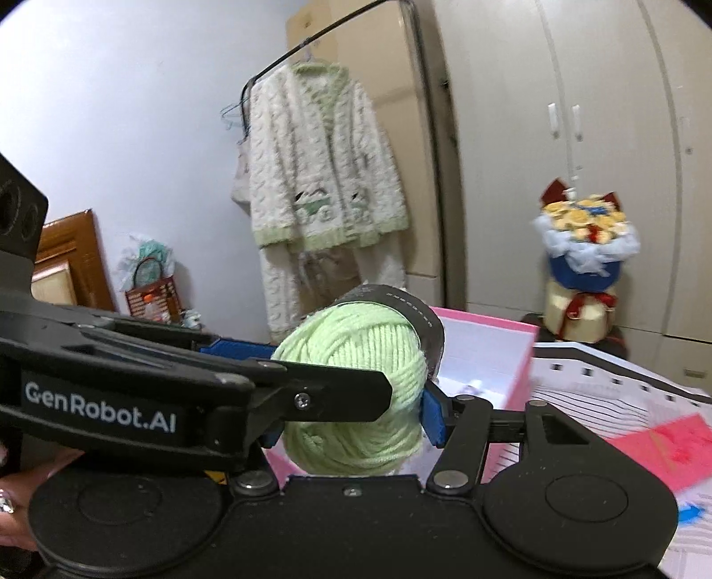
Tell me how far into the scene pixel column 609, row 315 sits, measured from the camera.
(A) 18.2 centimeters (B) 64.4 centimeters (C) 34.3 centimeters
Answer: B
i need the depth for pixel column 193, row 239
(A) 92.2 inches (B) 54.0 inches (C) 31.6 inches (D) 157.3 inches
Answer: B
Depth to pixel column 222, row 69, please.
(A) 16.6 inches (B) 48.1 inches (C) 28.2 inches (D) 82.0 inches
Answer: B
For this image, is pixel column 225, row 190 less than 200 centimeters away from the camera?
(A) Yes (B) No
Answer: A
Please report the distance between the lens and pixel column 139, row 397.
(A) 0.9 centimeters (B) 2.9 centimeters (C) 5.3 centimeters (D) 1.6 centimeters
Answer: C
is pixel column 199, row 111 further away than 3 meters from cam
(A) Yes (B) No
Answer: B
